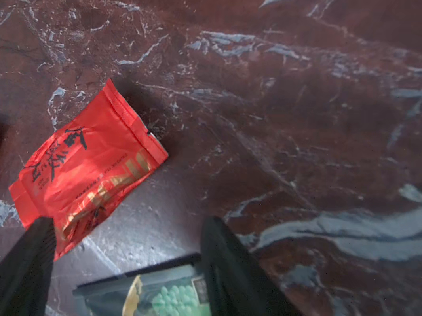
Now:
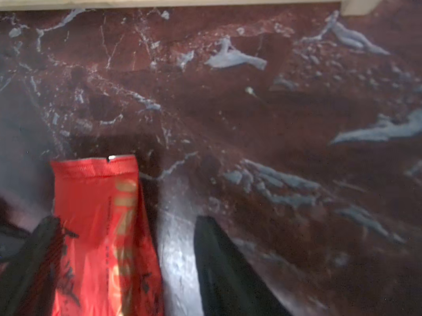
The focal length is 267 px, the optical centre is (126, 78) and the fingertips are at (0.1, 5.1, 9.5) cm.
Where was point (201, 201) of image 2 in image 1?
[172, 69]
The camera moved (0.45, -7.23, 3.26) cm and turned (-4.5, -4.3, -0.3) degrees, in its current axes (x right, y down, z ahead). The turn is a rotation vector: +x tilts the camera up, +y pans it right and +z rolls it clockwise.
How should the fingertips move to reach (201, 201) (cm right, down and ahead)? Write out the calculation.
In image 1: (172, 69)
Lens distortion: small
With the camera's turn undone = (172, 69) rotated by (4.5, 4.3, 0.3) degrees = (193, 48)
Parallax in y = 48 - 201 = -153 px
Pixels from centre = 48 - 78 = -30 px
Depth = (focal length · move down - pixels from centre · move ahead) / parallax = (267 · (-7.23) - (-30) · 3.26) / (-153) = (-1930.41 - (-97.8)) / (-153) = -1832.61 / (-153) = 12.0 cm
Right of the camera ≈ 3.4 cm
Down from the camera ≈ 5.2 cm
Offset = (right, down, depth) - fingertips = (3.4, 5.2, 12.0) - (0.1, 5.1, 9.5) = (3.3, 0.1, 2.5) cm
Would closing now pinch that exact spot? no
